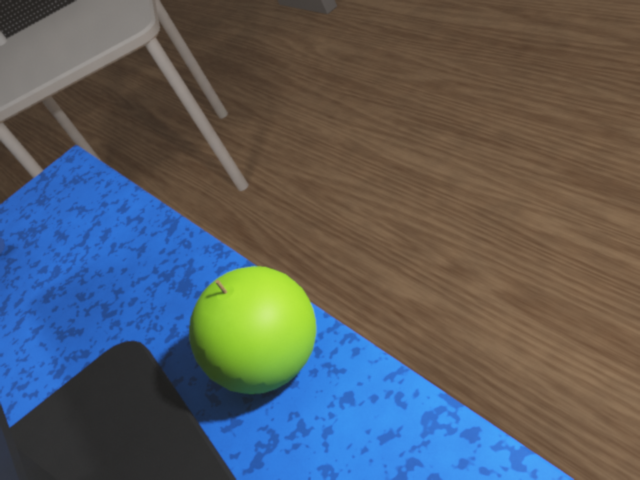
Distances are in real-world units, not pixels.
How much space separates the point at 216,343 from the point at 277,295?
4.5 centimetres

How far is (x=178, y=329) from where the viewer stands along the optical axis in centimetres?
55.8

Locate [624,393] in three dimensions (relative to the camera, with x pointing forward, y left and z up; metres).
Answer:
(1.100, -0.439, -0.221)

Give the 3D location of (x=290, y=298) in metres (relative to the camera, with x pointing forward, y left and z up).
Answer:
(0.450, 0.017, -0.034)

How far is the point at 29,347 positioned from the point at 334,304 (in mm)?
886

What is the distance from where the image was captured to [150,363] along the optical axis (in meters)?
0.530

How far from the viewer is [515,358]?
1.215 m

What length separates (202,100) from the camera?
228.5 cm

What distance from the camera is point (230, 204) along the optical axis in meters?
1.843

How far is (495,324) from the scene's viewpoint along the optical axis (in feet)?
4.190

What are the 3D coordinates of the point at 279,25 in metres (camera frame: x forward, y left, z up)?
(2.429, 0.129, 0.683)

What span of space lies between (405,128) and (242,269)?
1351mm

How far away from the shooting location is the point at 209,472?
0.443 meters

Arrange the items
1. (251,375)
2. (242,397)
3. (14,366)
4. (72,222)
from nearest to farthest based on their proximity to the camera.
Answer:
(251,375) → (242,397) → (14,366) → (72,222)

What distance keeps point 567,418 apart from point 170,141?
4.731ft

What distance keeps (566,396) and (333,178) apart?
79.2 centimetres

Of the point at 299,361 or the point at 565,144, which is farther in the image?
the point at 565,144

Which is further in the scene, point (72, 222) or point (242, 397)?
point (72, 222)

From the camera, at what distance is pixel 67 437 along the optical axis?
51.2cm

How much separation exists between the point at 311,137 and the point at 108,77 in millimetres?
1132

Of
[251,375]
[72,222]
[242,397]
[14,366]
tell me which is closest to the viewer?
[251,375]

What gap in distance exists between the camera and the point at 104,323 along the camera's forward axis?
1.968 ft

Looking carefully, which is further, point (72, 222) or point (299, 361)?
point (72, 222)
